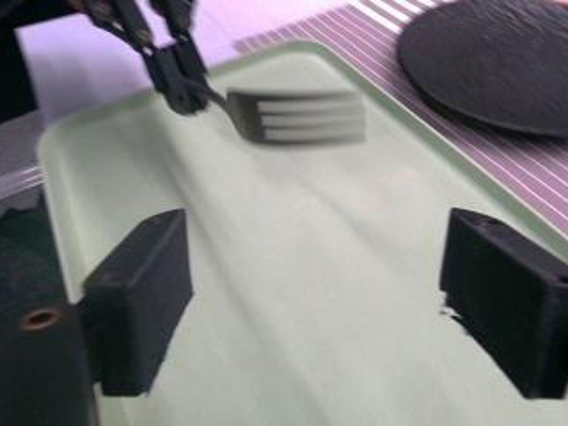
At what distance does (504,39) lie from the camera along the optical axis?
35.8 centimetres

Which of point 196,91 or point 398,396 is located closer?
point 398,396

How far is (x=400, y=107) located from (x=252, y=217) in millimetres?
149

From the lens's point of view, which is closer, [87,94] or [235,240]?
[235,240]

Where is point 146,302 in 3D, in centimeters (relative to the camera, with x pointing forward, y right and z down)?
(7.3, -2.6, 1.7)

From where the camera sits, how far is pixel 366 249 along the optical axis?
23.9 cm

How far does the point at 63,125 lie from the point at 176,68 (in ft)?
0.522

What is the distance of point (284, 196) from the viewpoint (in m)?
0.269

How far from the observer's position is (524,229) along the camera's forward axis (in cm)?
23.8

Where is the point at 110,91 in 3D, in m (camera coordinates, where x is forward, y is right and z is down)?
(0.361, -0.163, -0.115)

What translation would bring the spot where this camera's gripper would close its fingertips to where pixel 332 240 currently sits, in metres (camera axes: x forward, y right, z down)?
(0.132, 0.023, 0.011)

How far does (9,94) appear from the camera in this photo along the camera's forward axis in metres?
1.172

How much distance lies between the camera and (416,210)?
25.4 cm

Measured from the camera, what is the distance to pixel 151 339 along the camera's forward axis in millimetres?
75

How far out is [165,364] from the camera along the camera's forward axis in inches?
7.98

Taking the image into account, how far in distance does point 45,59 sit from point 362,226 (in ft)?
1.234

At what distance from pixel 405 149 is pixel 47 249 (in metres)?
0.299

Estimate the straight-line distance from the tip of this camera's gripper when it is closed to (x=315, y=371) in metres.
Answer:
0.113

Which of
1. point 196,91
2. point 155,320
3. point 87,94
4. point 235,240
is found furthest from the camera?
point 87,94

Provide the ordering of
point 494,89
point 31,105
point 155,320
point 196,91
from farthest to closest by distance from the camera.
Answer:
1. point 31,105
2. point 494,89
3. point 196,91
4. point 155,320

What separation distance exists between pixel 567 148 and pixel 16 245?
0.431m

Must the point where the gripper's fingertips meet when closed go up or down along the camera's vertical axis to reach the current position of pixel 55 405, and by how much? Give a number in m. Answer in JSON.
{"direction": "down", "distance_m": 0.018}

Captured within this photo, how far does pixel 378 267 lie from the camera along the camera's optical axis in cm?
23.1

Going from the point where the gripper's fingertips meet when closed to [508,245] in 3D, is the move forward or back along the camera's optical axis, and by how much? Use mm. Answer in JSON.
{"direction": "back", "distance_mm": 33}

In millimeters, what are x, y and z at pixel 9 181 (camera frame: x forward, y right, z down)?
(1291, -928, -105)

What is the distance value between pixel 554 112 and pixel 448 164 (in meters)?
0.098

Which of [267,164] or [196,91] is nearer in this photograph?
[196,91]
